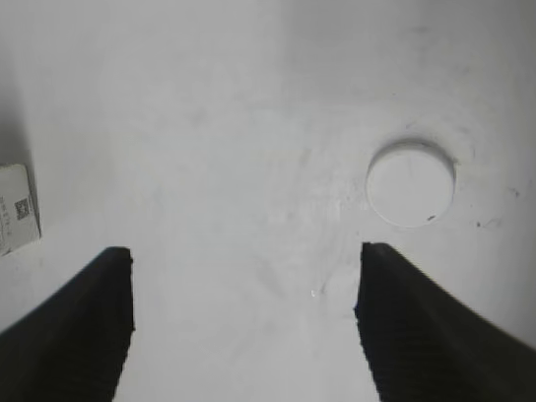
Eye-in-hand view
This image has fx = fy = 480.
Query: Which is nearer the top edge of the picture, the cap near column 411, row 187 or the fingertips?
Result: the cap near column 411, row 187
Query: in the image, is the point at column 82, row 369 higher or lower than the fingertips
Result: lower
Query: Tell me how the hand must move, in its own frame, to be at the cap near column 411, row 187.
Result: right by 0.083 meters, down by 0.029 meters, forward by 0.111 meters
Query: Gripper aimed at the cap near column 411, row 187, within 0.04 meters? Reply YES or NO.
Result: NO
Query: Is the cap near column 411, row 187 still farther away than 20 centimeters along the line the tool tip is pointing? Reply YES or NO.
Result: NO
